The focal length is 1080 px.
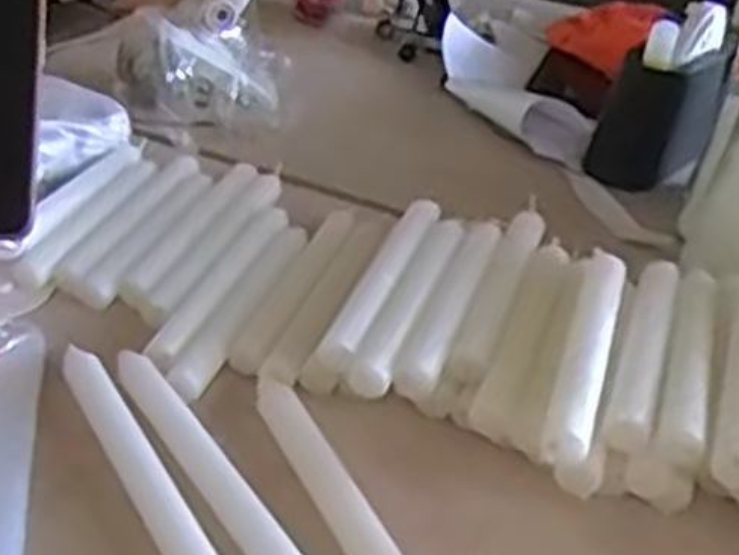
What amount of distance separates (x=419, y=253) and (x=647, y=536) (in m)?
0.236

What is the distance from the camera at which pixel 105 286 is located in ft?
2.262

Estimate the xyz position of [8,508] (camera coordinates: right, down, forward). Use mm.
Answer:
(-181, 117, 517)

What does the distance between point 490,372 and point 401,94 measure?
50.4cm

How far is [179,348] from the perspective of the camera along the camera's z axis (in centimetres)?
64.2

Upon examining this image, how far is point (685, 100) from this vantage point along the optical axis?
968mm

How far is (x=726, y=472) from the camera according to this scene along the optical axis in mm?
570

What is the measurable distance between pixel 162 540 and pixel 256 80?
21.61 inches

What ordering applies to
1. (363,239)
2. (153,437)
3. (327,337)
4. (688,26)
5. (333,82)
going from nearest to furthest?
(153,437), (327,337), (363,239), (688,26), (333,82)

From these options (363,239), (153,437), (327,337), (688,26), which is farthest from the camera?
(688,26)

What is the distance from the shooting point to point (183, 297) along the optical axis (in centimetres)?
69.2

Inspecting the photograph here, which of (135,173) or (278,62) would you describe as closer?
(135,173)

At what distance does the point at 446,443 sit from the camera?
2.069 ft

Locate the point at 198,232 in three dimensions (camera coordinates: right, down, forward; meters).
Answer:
(-0.121, -0.033, 0.761)

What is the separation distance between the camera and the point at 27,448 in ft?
1.841

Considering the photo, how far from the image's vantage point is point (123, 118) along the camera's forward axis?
84.9 centimetres

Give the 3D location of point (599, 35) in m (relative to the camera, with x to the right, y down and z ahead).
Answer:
(0.231, -0.251, 1.214)

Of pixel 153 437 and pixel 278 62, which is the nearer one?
pixel 153 437

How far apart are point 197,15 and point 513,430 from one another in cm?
53.2

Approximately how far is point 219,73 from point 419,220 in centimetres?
29.1

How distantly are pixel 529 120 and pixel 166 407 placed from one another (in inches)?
19.69

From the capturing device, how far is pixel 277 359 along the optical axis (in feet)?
2.134
